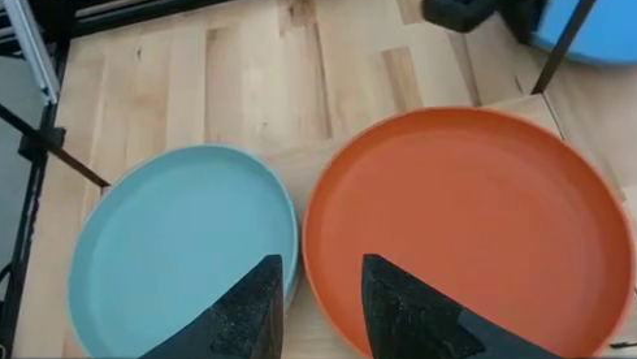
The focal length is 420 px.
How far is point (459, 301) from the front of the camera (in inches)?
11.03

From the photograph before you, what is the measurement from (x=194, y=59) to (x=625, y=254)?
0.46 metres

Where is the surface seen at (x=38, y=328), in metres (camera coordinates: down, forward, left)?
(0.143, 0.378, 0.269)

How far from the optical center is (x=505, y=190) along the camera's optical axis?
0.31 metres

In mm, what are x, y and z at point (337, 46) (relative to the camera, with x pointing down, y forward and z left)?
(-151, 488, -20)

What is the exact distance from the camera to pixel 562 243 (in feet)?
0.93

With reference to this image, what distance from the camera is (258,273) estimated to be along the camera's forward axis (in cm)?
9.3

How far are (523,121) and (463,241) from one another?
9.2 centimetres

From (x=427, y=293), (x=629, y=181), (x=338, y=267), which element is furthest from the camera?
(x=629, y=181)

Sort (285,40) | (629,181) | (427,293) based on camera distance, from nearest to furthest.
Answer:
(427,293)
(629,181)
(285,40)

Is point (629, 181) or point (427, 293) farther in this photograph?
point (629, 181)

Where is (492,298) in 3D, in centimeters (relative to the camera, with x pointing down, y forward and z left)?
(7.7, 27.8, -11.2)

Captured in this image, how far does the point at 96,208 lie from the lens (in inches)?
13.70

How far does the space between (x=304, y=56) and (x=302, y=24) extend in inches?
2.03

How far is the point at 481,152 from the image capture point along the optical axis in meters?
0.32

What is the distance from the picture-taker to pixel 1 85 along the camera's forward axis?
1.769 ft

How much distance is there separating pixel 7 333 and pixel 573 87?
599mm

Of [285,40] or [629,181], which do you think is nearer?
[629,181]

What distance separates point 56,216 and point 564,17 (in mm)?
563

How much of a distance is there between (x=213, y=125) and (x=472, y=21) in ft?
0.89

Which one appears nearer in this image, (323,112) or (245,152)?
(245,152)

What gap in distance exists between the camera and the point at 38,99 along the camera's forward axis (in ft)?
1.69

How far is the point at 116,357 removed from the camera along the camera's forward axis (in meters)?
0.30
